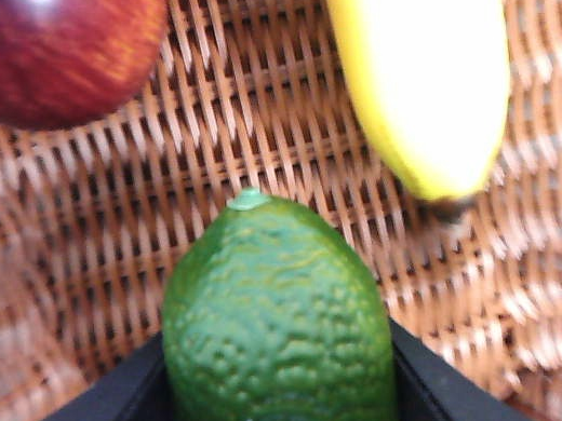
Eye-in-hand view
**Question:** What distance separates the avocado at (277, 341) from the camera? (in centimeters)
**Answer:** I'd say 8.1 cm.

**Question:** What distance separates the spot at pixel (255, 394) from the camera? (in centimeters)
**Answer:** I'd say 8.0 cm.

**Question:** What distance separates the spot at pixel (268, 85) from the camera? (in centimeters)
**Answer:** I'd say 14.6 cm.

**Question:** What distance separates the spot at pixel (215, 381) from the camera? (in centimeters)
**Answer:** I'd say 8.1 cm.

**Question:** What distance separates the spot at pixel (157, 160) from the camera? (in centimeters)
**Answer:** I'd say 14.5 cm.

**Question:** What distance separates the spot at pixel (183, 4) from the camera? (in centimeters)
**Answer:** I'd say 14.4 cm.

